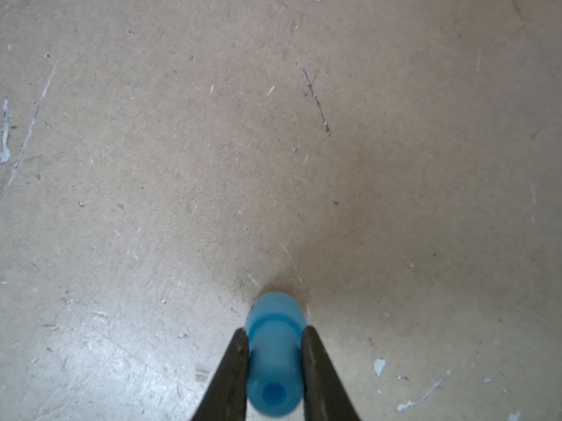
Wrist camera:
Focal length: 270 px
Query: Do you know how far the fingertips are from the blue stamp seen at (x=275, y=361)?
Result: roughly 1.5 cm
